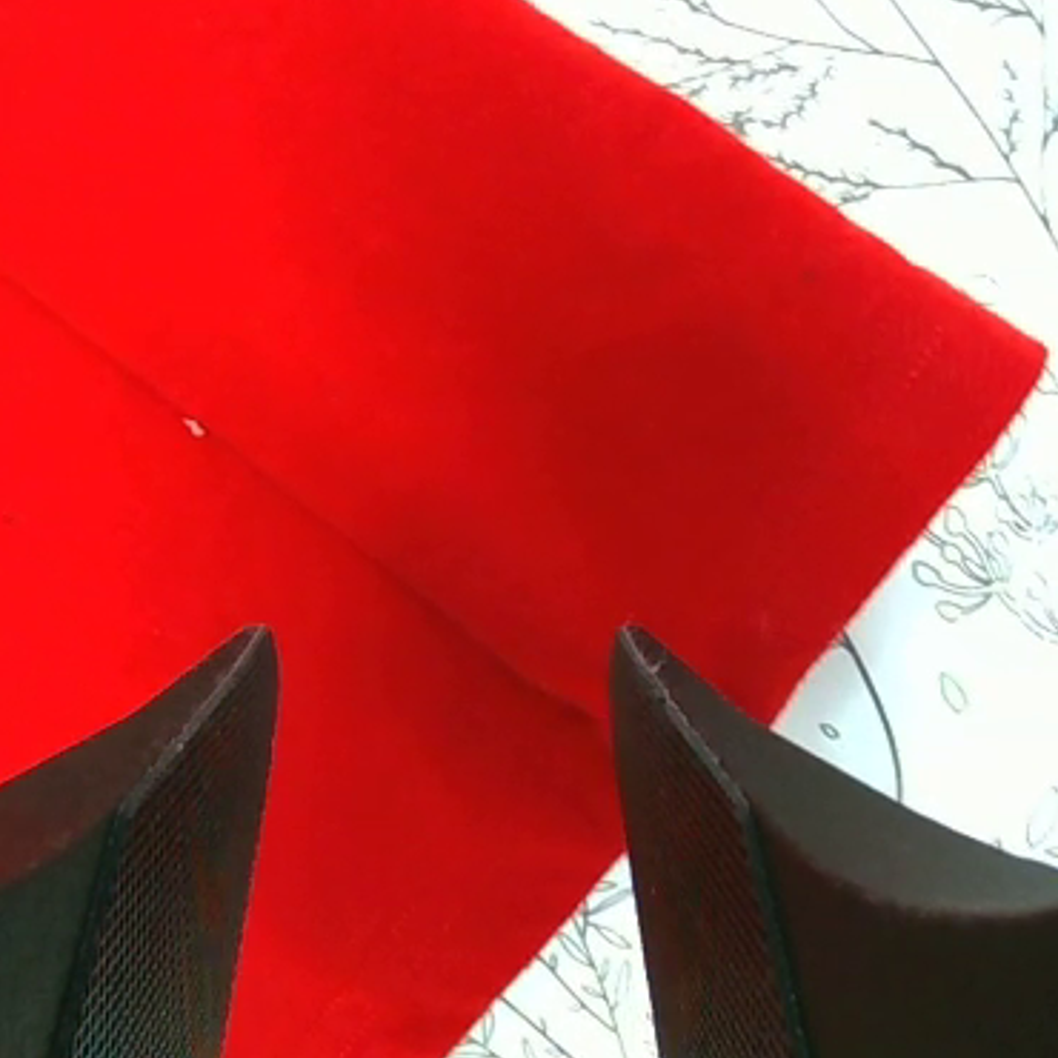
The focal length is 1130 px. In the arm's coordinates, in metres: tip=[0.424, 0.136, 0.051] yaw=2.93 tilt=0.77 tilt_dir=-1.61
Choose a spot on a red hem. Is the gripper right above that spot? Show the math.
Red hem: pixel (110, 238)
Going straight down, the gripper lands at: (479, 599)
Offset right in the image ~ -0.061 m
Offset up in the image ~ 0.059 m
Image right, in the arm's axes = (cos(yaw), sin(yaw)) = (cos(2.93), sin(2.93)) = (-0.978, 0.210)
Image up, in the arm's axes = (-sin(yaw), cos(yaw)) = (-0.210, -0.978)
Move = offset right * image right + offset up * image up = -0.061 * (-0.978, 0.210) + 0.059 * (-0.210, -0.978) = (0.047, -0.071) m
Goal = tip + move = (0.424, 0.136) + (0.047, -0.071) = (0.471, 0.065) m
Length of the move = sqrt(0.047**2 + (-0.071)**2) = 0.085 m
Lined up (within 0.02 m)? 0.085 >= 0.02, so no
